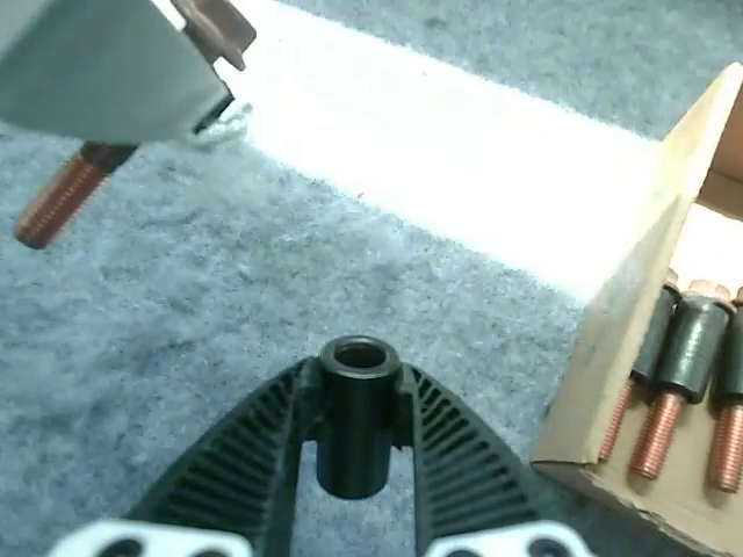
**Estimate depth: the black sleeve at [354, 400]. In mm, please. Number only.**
106

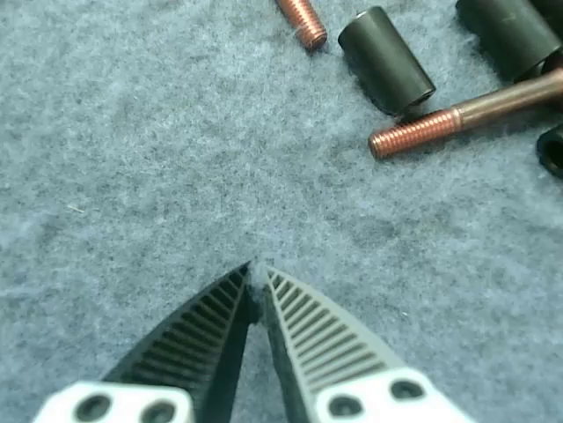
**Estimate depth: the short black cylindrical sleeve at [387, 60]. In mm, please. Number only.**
127

